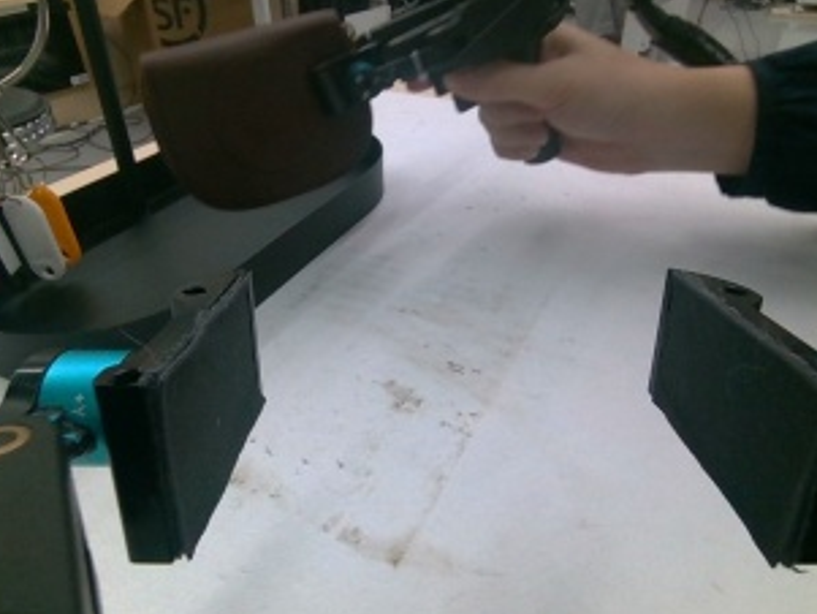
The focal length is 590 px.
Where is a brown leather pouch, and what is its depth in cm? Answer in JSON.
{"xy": [253, 145], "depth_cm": 28.7}
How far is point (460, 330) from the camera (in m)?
0.298
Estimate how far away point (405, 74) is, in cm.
28.8
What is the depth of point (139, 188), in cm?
39.7
